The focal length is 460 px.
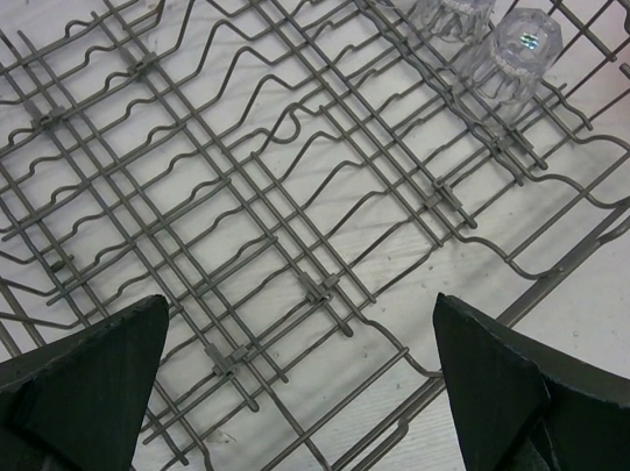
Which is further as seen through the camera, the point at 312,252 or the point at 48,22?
the point at 48,22

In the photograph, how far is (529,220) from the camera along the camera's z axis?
364mm

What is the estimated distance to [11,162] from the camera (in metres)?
0.345

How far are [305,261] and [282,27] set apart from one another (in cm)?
20.6

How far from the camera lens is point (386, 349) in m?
0.329

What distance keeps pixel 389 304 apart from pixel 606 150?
23.8 cm

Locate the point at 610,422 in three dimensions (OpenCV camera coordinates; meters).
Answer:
(0.039, 0.025, 0.058)

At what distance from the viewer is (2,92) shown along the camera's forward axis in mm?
361

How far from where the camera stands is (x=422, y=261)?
0.324 meters

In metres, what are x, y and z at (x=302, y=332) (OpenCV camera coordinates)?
(-0.009, 0.070, 0.327)

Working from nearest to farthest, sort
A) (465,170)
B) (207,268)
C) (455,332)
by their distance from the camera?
(455,332)
(207,268)
(465,170)

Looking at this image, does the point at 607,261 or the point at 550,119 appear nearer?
the point at 607,261

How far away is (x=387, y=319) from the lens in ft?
1.100

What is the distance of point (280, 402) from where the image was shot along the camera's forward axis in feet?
1.006

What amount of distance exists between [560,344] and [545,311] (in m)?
0.028

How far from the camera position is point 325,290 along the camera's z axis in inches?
13.16

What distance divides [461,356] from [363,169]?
261mm

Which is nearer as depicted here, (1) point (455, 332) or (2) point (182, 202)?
(1) point (455, 332)

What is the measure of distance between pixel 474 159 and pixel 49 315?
0.345 metres

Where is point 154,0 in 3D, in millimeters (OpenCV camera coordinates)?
(-137, -200, 394)

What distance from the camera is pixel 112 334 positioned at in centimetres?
11.1

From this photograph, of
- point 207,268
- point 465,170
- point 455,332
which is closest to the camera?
point 455,332

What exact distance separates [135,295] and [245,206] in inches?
4.03
